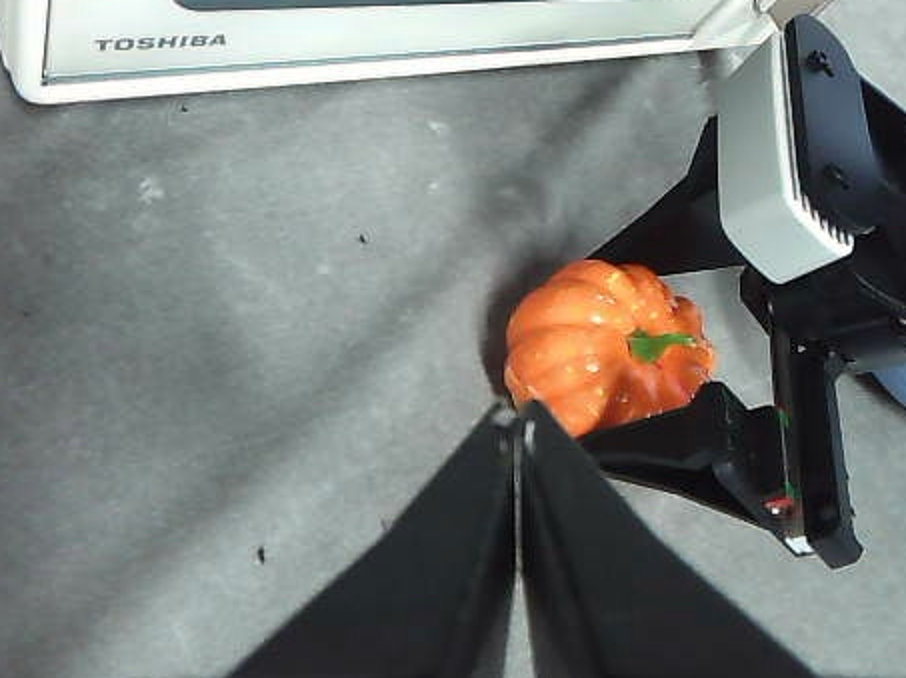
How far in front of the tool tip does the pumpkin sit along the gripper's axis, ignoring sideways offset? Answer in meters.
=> 0.174 metres
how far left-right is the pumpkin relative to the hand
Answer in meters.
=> 0.032 metres to the right
